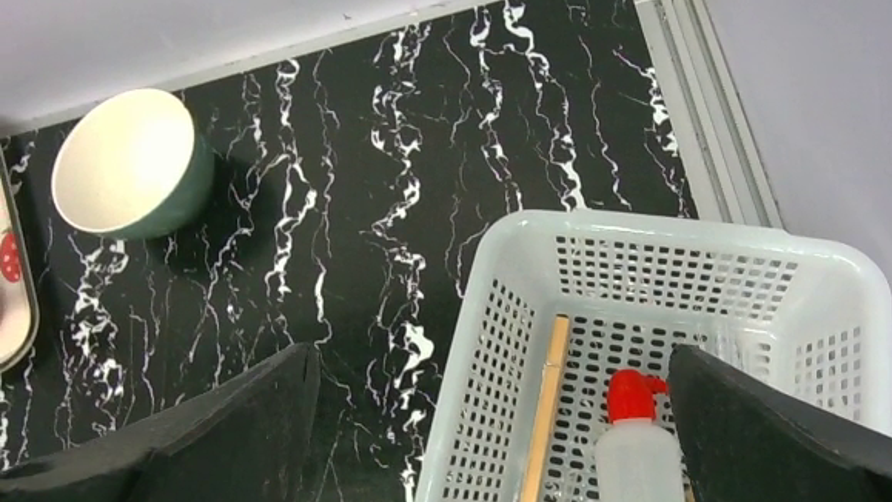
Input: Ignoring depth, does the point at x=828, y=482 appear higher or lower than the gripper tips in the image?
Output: lower
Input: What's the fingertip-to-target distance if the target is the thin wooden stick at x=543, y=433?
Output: 0.324 m
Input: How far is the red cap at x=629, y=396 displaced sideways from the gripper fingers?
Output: 0.094 m right
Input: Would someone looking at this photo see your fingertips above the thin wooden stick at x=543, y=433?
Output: yes
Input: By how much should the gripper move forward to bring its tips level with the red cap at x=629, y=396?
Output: 0.129 m
